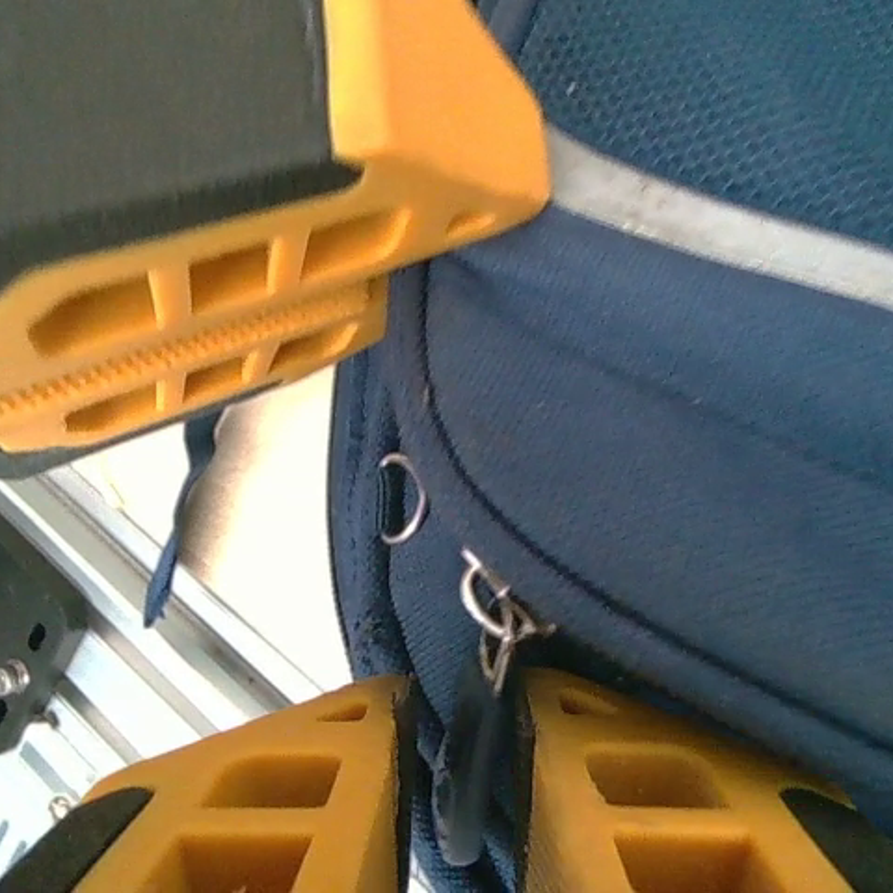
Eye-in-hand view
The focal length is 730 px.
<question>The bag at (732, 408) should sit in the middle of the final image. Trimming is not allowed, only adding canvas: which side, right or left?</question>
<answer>right</answer>
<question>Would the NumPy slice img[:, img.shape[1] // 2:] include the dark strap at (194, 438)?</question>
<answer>no</answer>
